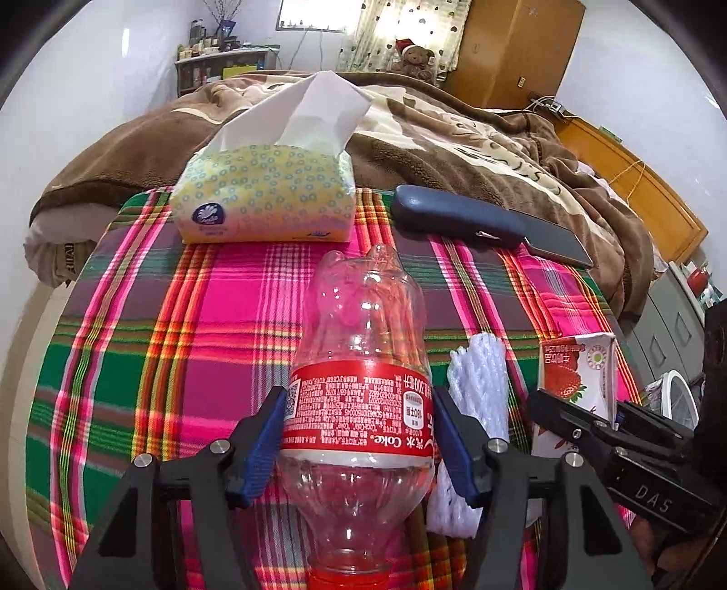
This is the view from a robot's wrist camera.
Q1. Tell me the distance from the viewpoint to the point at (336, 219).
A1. around 18.7 cm

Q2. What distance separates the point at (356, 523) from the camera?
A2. around 7.6 cm

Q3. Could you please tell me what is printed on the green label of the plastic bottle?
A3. The label on the bottle is actually red, and it has the word "Coke" among its white print.

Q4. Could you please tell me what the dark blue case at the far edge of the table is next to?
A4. The dark blue case is next to a dark, flat phone-like object.

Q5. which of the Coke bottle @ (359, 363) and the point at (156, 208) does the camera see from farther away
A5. the point at (156, 208)

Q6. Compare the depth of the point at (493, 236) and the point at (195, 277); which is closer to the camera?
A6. the point at (195, 277)

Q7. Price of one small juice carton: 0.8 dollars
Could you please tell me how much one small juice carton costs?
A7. One small juice carton costs 0.8 dollars.

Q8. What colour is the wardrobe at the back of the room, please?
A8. Brown

